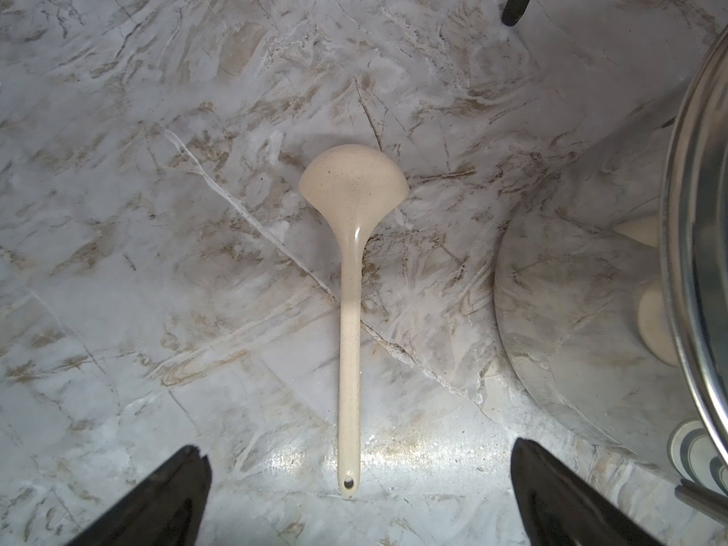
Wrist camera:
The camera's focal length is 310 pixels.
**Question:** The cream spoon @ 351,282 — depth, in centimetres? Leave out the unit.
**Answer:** 23.5

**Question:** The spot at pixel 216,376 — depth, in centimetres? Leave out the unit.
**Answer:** 26.1

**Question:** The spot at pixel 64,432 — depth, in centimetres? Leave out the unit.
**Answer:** 25.0

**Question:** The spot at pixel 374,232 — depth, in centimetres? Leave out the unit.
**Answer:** 28.1

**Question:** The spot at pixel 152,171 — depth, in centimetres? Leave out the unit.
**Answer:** 27.5

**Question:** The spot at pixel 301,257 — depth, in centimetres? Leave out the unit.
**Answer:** 27.5

